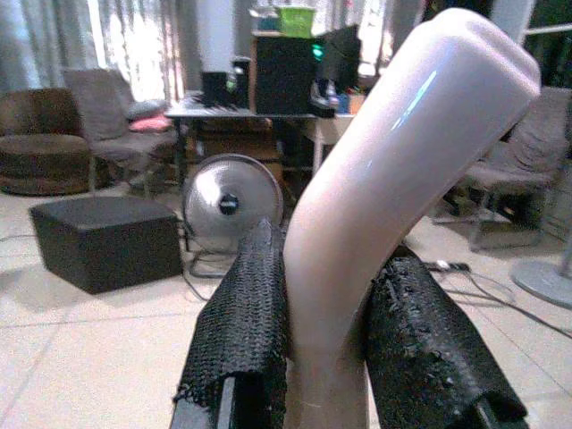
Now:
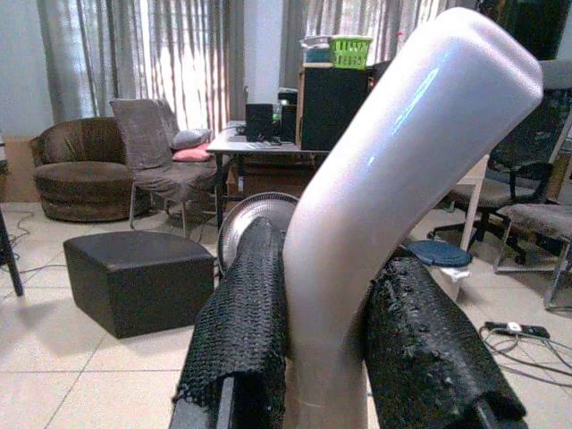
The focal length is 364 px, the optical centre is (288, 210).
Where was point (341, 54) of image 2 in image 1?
[290, 23]
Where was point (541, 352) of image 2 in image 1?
[463, 283]
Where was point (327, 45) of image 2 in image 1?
[276, 15]
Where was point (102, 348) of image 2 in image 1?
[77, 303]
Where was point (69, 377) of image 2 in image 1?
[47, 329]
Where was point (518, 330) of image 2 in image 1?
[446, 266]
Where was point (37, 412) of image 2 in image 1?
[23, 357]
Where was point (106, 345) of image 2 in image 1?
[81, 300]
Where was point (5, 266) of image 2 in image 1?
out of view
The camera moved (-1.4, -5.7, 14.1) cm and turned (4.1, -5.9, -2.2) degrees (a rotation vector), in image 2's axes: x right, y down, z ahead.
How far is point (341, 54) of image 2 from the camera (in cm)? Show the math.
Match in image 1: (290, 23)
Lens distortion: small
With the camera's turn undone = (290, 23) rotated by (-4.1, 5.9, 2.2) degrees = (333, 55)
Disparity in x = 333 - 341 = -8 px, too small to triangulate
Estimated depth ≈ 127.7 cm
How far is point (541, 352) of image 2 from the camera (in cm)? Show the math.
Match in image 1: (463, 283)
Lens distortion: small
With the camera's turn undone = (463, 283) rotated by (-4.1, 5.9, 2.2) degrees = (512, 324)
Disparity in x = 512 - 541 = -29 px
Pixels from centre = 512 - 288 = 224 px
Depth = (focal length * move right - pixels from centre * move ahead) / disparity = (364 * (-1.4) - 224 * 14.1) / (-29) = (-509.6 - 3158.4) / (-29) = -3668 / (-29) = 126.5 cm
